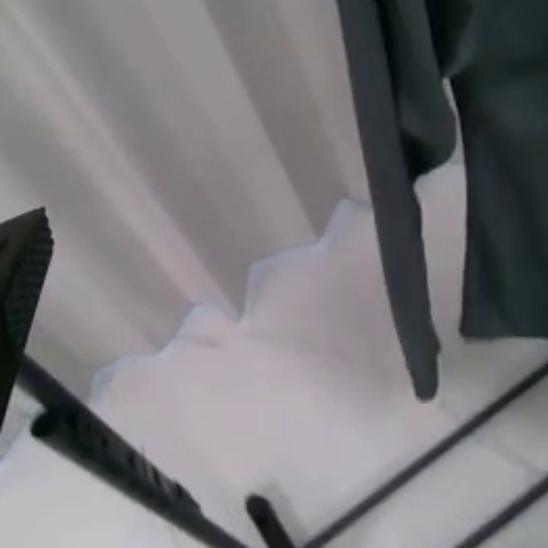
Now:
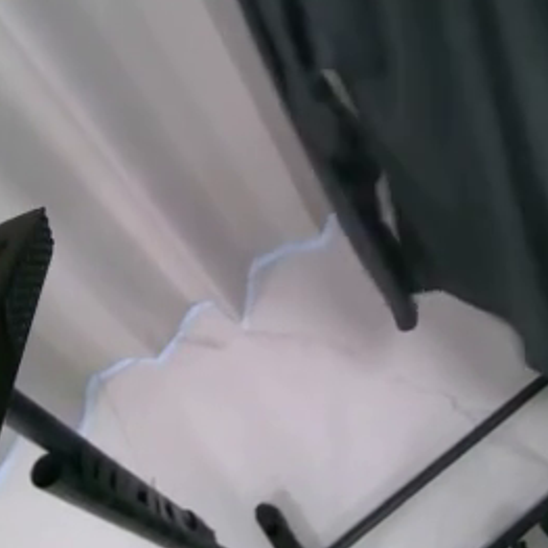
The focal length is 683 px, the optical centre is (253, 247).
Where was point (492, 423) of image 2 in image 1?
[476, 423]
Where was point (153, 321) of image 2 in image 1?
[156, 318]
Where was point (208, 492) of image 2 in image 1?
[200, 482]
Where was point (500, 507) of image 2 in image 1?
[481, 502]
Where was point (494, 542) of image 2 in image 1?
[473, 534]
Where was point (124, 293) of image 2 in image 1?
[127, 290]
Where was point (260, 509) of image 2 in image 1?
[250, 500]
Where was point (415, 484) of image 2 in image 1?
[400, 479]
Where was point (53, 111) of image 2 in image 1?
[64, 112]
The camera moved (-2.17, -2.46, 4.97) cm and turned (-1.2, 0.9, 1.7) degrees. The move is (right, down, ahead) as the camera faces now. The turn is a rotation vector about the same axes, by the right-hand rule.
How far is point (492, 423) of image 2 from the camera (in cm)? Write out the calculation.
Same point in image 1: (476, 423)
Lens distortion: small
Corrected for the turn = (476, 423) rotated by (1.2, -0.9, -1.7) degrees = (468, 401)
Disparity in x = 468 - 492 = -24 px
Pixels from centre = 468 - 253 = 215 px
Depth = (focal length × move right - pixels from centre × move ahead) / disparity = (683 × (-2.17) - 215 × 4.97) / (-24) = (-1482.11 - 1068.55) / (-24) = -2550.66 / (-24) = 106.3 cm
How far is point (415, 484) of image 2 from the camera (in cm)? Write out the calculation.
Same point in image 1: (400, 479)
Lens distortion: small
Corrected for the turn = (400, 479) rotated by (1.2, -0.9, -1.7) degrees = (394, 458)
Disparity in y = 458 - 484 = -26 px
Pixels from centre = 458 - 247 = 211 px
Depth = (focal length × move down - pixels from centre × move ahead) / disparity = (683 × (-2.46) - 211 × 4.97) / (-26) = (-1680.18 - 1048.67) / (-26) = -2728.85 / (-26) = 105.0 cm
